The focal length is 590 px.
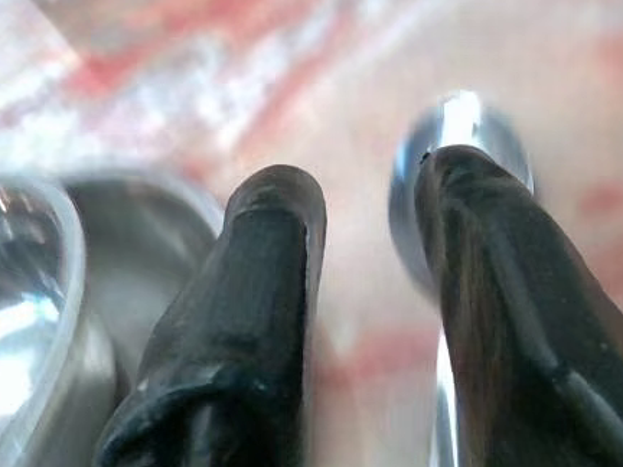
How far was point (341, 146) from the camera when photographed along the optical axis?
0.204 meters

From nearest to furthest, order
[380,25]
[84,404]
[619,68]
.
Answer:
[84,404] → [619,68] → [380,25]

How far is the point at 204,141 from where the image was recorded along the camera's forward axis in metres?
0.246

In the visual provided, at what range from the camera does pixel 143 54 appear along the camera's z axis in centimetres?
32.4

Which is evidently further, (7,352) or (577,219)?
(7,352)

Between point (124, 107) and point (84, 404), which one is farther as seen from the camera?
point (124, 107)

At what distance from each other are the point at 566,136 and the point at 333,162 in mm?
76

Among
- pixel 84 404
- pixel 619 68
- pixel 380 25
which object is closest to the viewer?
pixel 84 404

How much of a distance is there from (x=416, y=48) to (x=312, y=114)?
49 mm

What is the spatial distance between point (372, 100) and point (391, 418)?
0.126 meters

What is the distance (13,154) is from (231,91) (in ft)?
0.404

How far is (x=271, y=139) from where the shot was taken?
22.7 cm

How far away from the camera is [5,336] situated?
18.7 cm

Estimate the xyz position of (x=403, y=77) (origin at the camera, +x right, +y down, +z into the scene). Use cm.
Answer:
(3.5, -5.9, 21.8)

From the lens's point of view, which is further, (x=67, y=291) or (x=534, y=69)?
(x=534, y=69)

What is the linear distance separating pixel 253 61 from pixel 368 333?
16.9 cm

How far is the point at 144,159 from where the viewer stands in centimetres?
25.6

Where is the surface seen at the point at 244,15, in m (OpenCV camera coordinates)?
(-0.034, -0.113, 0.306)

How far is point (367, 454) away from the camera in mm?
125

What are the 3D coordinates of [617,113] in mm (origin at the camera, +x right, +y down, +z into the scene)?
(91, -36, 164)

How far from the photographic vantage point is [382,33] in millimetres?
244

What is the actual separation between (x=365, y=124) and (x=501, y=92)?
1.89 inches

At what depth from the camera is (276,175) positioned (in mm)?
95
